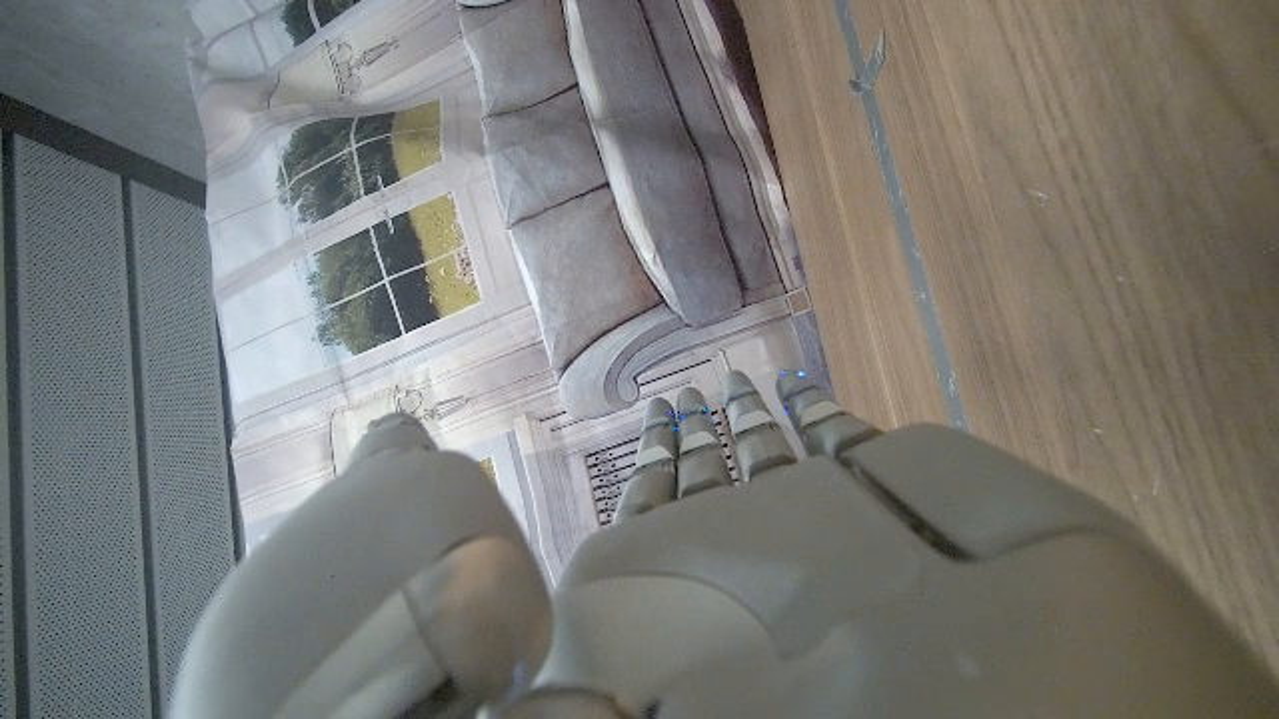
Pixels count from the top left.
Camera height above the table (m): 0.13
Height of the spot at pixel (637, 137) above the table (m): 0.17
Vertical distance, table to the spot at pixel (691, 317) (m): 0.14
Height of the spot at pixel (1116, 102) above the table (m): 0.00
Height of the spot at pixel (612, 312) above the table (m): 0.24
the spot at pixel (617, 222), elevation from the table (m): 0.21
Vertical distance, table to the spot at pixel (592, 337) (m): 0.27
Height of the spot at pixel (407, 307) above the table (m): 0.52
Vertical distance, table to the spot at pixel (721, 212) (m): 0.08
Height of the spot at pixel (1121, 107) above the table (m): 0.00
